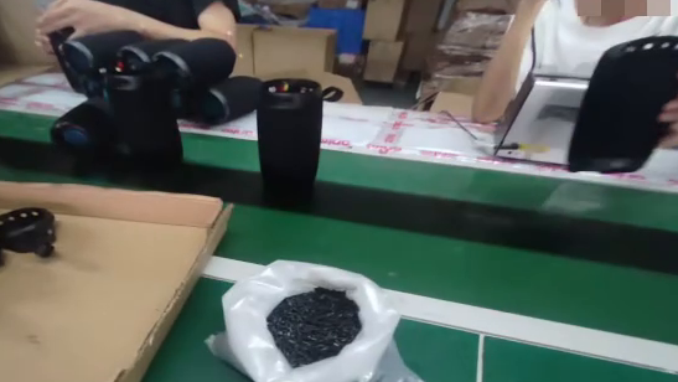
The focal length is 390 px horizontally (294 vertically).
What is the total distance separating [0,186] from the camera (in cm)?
45.5

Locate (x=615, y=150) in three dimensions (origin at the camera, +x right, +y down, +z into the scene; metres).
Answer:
(0.320, -0.050, 0.545)

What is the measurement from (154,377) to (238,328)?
119 millimetres

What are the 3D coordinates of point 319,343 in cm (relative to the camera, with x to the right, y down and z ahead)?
(-1.2, 14.5, 26.0)

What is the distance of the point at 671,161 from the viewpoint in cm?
81.4

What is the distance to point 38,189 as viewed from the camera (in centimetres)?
45.1

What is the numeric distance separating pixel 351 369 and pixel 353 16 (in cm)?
360.3

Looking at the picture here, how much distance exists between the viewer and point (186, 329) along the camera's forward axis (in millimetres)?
322

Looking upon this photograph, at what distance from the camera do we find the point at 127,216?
42.9 cm

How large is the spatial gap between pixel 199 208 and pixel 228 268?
93mm

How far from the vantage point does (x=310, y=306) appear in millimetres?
298

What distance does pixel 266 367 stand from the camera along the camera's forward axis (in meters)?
0.213

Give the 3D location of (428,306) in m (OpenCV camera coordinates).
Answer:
(0.092, 0.148, 0.376)

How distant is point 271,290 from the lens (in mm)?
283

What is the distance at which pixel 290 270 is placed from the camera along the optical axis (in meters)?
0.308
